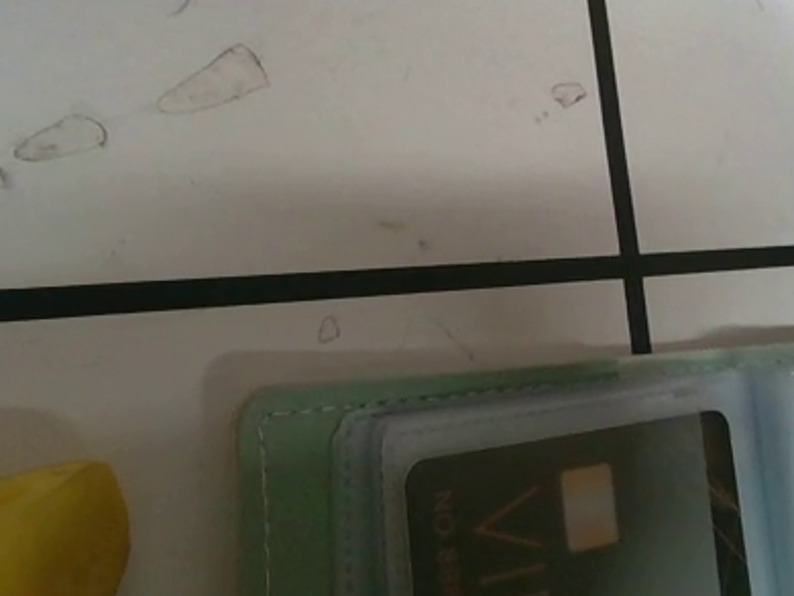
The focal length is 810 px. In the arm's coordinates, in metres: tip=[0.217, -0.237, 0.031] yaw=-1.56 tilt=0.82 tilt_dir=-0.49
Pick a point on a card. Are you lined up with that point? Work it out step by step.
Card: at (579, 564)
Going straight down, the gripper lands at: (473, 493)
Offset right in the image ≈ 0.016 m
Offset up in the image ≈ -0.010 m
Image right, in the arm's axes = (cos(yaw), sin(yaw)) = (cos(-1.56), sin(-1.56)) = (0.011, -1.000)
Image up, in the arm's axes = (-sin(yaw), cos(yaw)) = (1.000, 0.011)
Move = offset right × image right + offset up × image up = 0.016 × (0.011, -1.000) + (-0.010) × (1.000, 0.011) = (-0.010, -0.016) m
New position = tip + move = (0.217, -0.237) + (-0.010, -0.016) = (0.207, -0.253) m
Length of the move = √((-0.010)² + (-0.016)²) = 0.019 m
Lined up (within 0.02 m)? 0.019 < 0.02, so yes
